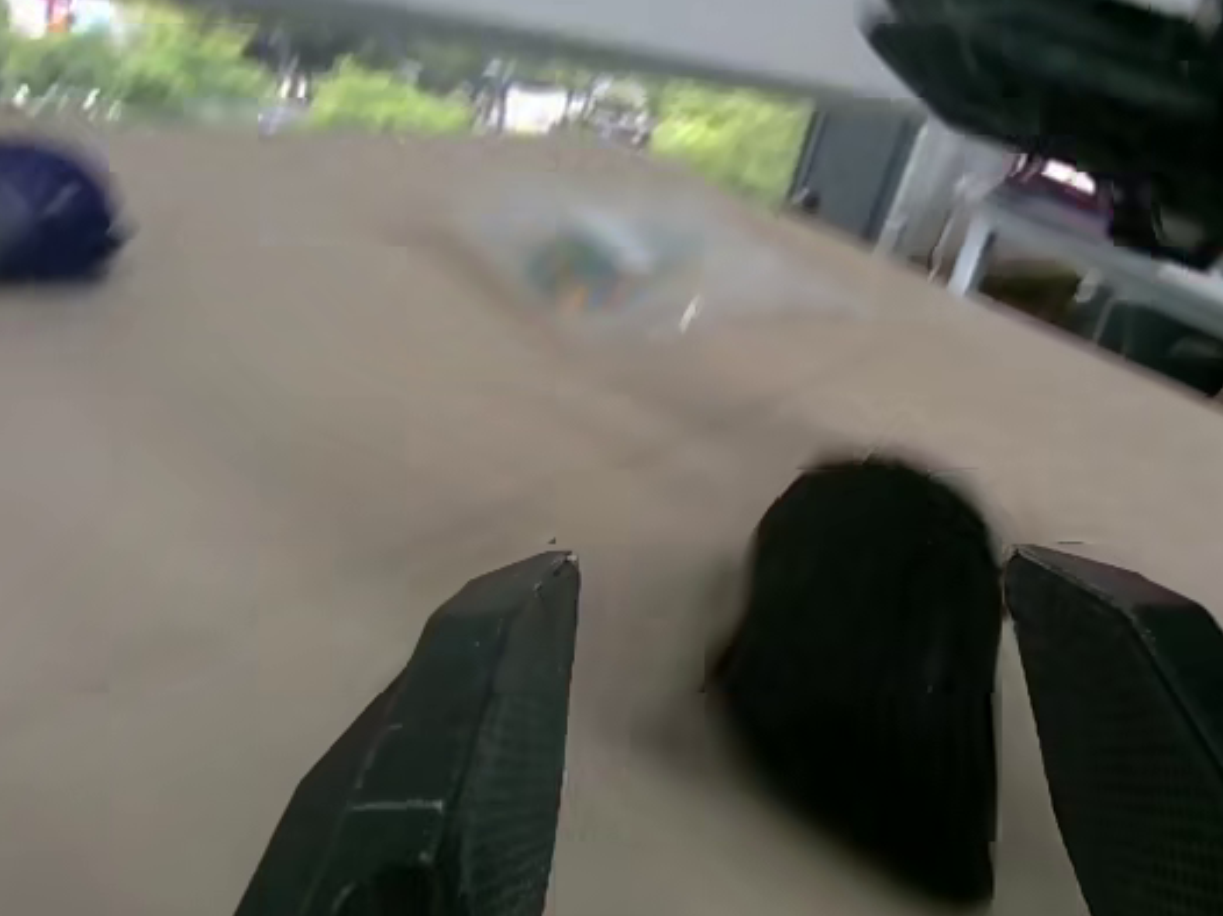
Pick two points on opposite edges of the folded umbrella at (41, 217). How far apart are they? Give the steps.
Real size ≈ 4.8 cm
Edge pixels: (41, 140), (41, 282)
Size in pixels = 282 − 140 = 142 px
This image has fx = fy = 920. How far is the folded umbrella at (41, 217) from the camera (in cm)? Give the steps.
Distance from the camera = focal length × real size / size in pixels = 920 × 4.8 / 142 = 31.1 cm
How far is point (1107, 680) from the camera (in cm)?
7.7
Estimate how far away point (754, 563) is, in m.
0.245
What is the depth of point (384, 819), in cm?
6.0
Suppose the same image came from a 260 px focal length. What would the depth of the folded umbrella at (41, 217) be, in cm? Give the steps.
Distance from the camera = focal length × real size / size in pixels = 260 × 4.8 / 142 = 8.8 cm
